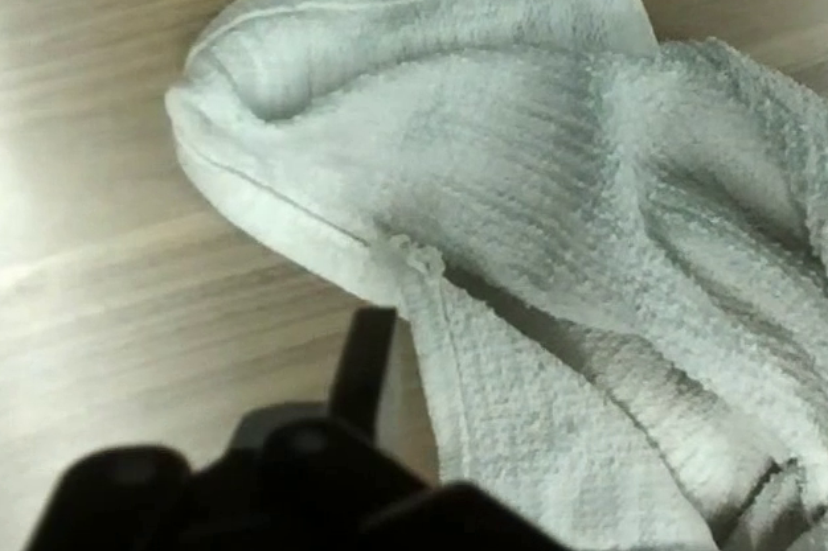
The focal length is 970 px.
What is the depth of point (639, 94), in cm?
26.2
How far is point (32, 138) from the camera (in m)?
0.26
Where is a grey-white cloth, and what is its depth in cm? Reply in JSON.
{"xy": [660, 266], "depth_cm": 23.8}
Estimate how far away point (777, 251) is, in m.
0.25
